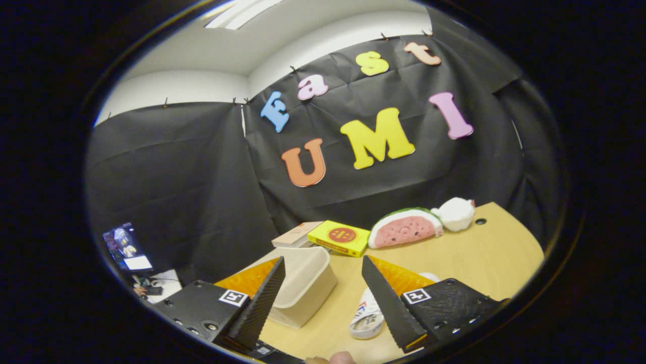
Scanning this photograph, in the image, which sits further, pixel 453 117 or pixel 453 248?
pixel 453 117

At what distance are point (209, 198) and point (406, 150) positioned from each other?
1.265m

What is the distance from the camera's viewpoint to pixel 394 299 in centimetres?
6.7

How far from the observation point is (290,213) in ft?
3.787

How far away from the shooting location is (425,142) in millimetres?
709

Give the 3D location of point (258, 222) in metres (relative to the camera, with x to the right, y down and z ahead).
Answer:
(-0.511, 0.318, 1.092)

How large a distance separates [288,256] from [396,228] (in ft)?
1.316

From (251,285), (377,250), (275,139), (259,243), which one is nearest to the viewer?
(251,285)

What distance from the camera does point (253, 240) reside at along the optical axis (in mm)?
1014

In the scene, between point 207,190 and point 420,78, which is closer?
point 420,78

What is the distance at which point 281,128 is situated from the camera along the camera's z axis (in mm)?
1141

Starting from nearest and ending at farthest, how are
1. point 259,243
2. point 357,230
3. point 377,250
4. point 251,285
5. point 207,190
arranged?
point 251,285 < point 377,250 < point 357,230 < point 207,190 < point 259,243

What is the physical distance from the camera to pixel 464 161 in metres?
0.618

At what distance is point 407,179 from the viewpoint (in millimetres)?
800

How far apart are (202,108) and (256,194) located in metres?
1.030

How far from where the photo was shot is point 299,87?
98.4 cm

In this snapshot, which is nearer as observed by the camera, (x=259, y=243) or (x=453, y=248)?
(x=453, y=248)

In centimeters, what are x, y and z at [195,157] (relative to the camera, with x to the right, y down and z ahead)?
(-94.5, -22.9, 85.5)

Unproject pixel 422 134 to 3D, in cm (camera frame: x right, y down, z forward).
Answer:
(49.7, -29.8, 70.8)

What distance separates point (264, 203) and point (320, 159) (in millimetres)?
591

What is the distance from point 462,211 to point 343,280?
1.617 feet

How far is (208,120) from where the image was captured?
37.96 inches

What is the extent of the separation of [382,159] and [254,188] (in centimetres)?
94.3
